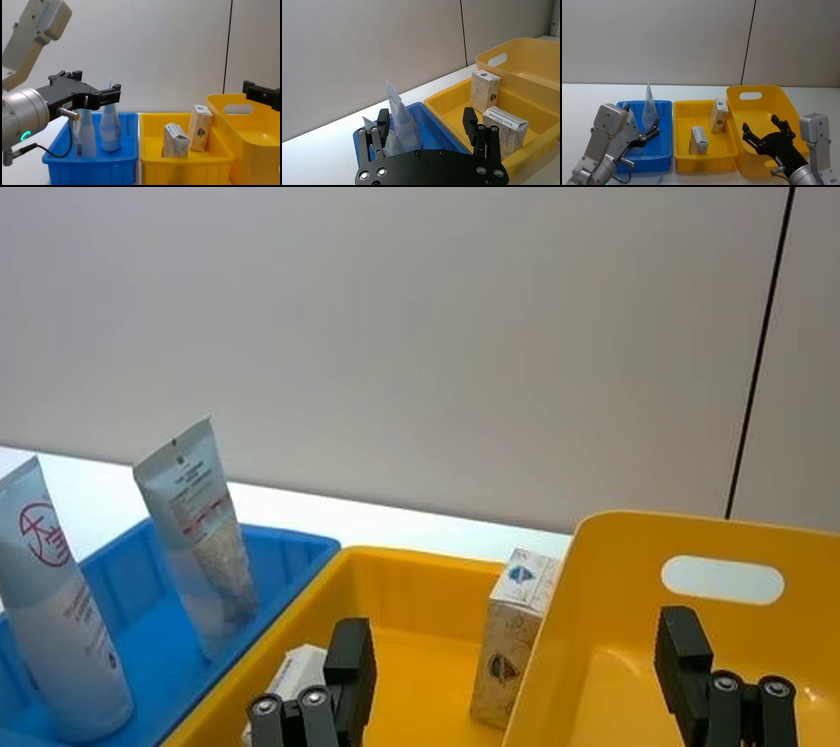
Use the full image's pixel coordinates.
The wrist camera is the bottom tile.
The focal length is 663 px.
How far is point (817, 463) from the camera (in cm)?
55.5
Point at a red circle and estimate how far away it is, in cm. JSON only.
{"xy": [44, 533], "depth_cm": 36.4}
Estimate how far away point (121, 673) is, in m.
0.433
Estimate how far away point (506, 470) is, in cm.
65.2
